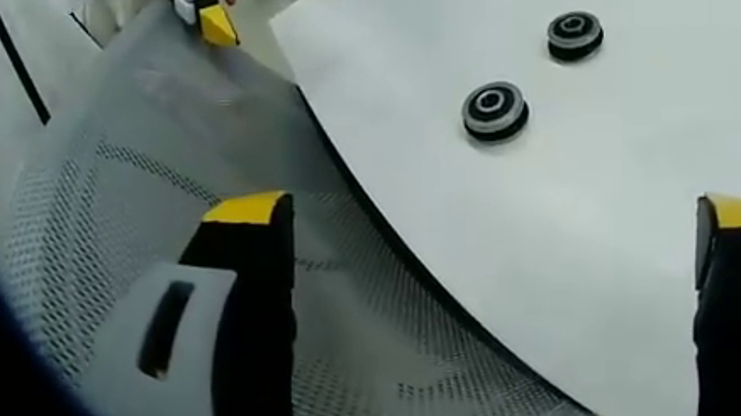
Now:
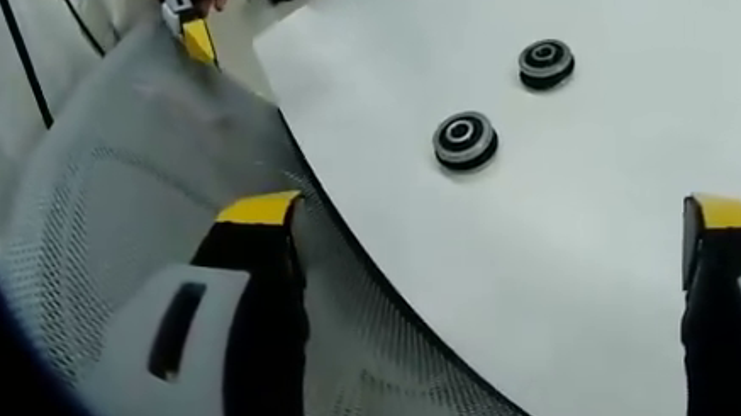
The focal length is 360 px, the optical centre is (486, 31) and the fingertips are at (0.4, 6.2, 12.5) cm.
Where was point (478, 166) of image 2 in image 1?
[507, 137]
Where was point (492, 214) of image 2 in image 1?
[521, 189]
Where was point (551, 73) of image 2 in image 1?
[581, 45]
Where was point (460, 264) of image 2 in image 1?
[490, 239]
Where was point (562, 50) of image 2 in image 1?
[590, 21]
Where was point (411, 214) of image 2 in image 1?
[438, 188]
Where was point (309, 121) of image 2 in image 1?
[330, 98]
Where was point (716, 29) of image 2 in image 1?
[740, 6]
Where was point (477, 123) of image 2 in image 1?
[507, 93]
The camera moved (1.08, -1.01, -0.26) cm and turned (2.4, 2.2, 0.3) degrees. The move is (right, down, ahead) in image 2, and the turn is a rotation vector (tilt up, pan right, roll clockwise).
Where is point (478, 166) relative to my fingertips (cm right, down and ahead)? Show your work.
Match in image 1: (507, 137)
Lens distortion: too large to triangulate
Estimated depth ≈ 22.5 cm
Right of the camera ≈ -0.6 cm
Down from the camera ≈ 8.9 cm
From the fingertips = (right, down, depth) - fingertips = (-0.6, 8.9, 22.5) - (0.4, 6.2, 12.5) = (-1.0, 2.7, 10.0) cm
If I closed now, would that point be between the fingertips? no
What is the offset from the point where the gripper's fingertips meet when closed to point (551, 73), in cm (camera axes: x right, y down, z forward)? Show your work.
Match in image 1: (581, 45)
Lens distortion: small
Corrected for the turn = (581, 45) rotated by (-2.4, -2.2, -0.3) degrees = (567, 59)
Parallax in x = 567 - 551 = 16 px
Pixels from centre = 567 - 486 = 81 px
Depth = (focal length * move right - pixels from centre * move ahead) / parallax = (360 * 1.08 - 81 * (-0.26)) / 16 = (388.8 - (-21.06)) / 16 = 409.86 / 16 = 25.6 cm
Right of the camera = (x - centre x) * depth / focal length = (551 - 486) * 25.6 / 360 = 4.6 cm
Down from the camera = (y - centre y) * depth / focal length = (73 - 31) * 25.6 / 360 = 3.0 cm
From the fingertips = (right, down, depth) - fingertips = (4.6, 3.0, 25.6) - (0.4, 6.2, 12.5) = (4.2, -3.2, 13.1) cm
If I closed now, would that point be between the fingertips? no
